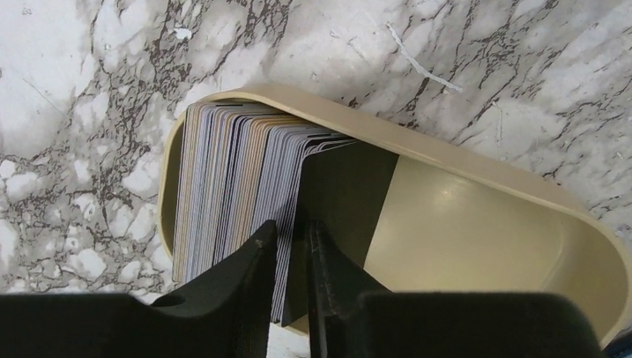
(1) Compare the spot at [431, 183] with the spot at [500, 180]: which one is closer to the camera?
Solution: It's the spot at [500, 180].
(2) Work out how far the spot at [602, 253] is from the camera's viewpoint. Round it.
Solution: Maybe 6 inches.
(3) From the camera's point of view, how much farther is the spot at [48, 219] than the spot at [296, 160]? Round it.
Solution: The spot at [48, 219] is farther by 5 inches.
(4) Estimate how far from the lens the spot at [453, 252] is. Round it.
Solution: The depth is 7 inches.
(5) Distance between the spot at [500, 180] and the spot at [296, 160] please
Round it.
Solution: They're about 3 inches apart.
(6) Between the spot at [431, 183] and the spot at [427, 233], how far is it? Round it.
Solution: Straight line: 1 inch.
